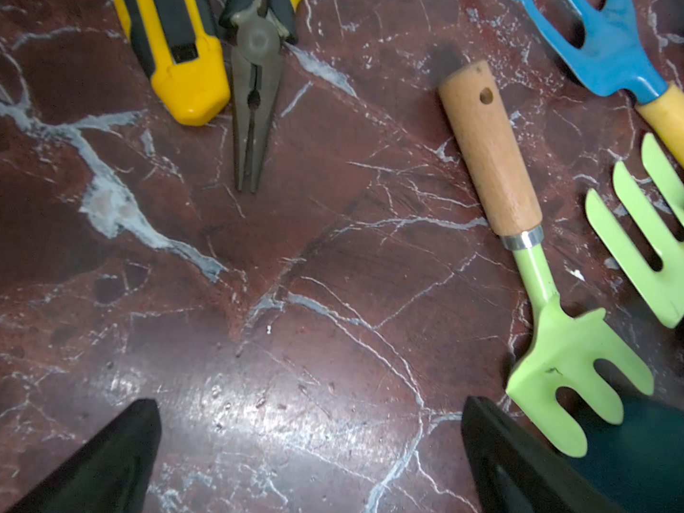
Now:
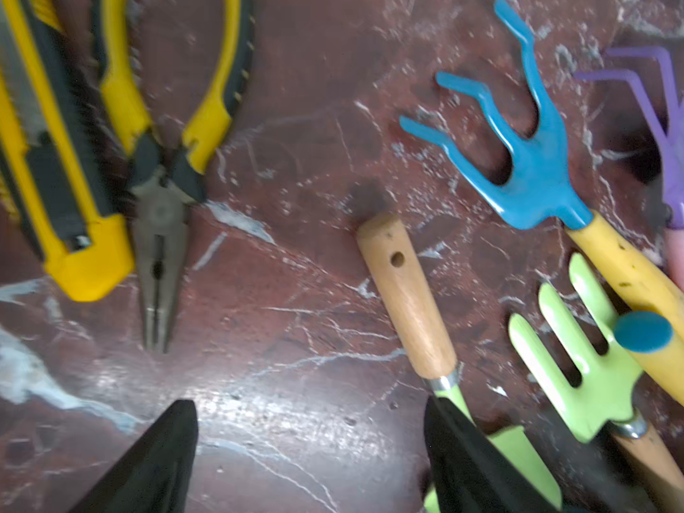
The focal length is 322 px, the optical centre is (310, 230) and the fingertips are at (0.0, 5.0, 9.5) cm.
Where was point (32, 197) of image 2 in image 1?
[146, 1]
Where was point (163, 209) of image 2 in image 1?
[260, 39]
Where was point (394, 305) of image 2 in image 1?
[480, 147]
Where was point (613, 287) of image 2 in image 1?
out of view
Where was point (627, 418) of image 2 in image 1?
out of view
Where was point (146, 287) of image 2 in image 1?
[241, 117]
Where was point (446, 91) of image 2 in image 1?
out of view
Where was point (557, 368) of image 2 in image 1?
[636, 250]
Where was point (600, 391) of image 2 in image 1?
[682, 275]
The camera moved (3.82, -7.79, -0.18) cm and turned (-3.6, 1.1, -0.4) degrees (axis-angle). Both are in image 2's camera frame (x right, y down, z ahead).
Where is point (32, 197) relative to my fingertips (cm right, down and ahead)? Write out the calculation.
Same point in image 1: (146, 1)
Lens distortion: small
With the camera's turn undone = (146, 1) rotated by (3.6, -1.1, 0.4) degrees = (132, -35)
Shift in y = -35 - 197 = -232 px
Pixels from centre = -35 - 230 = -265 px
Depth = (focal length × move down - pixels from centre × move ahead) / shift = (322 × (-7.79) - (-265) × (-0.18)) / (-232) = (-2508.38 - 47.7) / (-232) = -2556.08 / (-232) = 11.0 cm
Right of the camera = (x - centre x) × depth / focal length = (32 - 310) × 11.0 / 322 = -9.5 cm
Down from the camera = (y - centre y) × depth / focal length = (197 - 230) × 11.0 / 322 = -1.1 cm
From the fingertips = (right, down, depth) - fingertips = (-9.5, -1.1, 11.0) - (0.0, 5.0, 9.5) = (-9.5, -6.1, 1.5) cm
Between the fingers? no
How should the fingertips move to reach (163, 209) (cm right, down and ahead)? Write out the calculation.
Same point in image 1: (260, 39)
Lens distortion: small
With the camera's turn undone = (260, 39) rotated by (3.6, -1.1, 0.4) degrees = (253, 9)
Shift in y = 9 - 209 = -200 px
Pixels from centre = 9 - 230 = -221 px
Depth = (focal length × move down - pixels from centre × move ahead) / shift = (322 × (-7.79) - (-221) × (-0.18)) / (-200) = (-2508.38 - 39.78) / (-200) = -2548.16 / (-200) = 12.7 cm
Right of the camera = (x - centre x) × depth / focal length = (163 - 310) × 12.7 / 322 = -5.8 cm
Down from the camera = (y - centre y) × depth / focal length = (209 - 230) × 12.7 / 322 = -0.8 cm
From the fingertips = (right, down, depth) - fingertips = (-5.8, -0.8, 12.7) - (0.0, 5.0, 9.5) = (-5.8, -5.8, 3.2) cm
Between the fingers? no
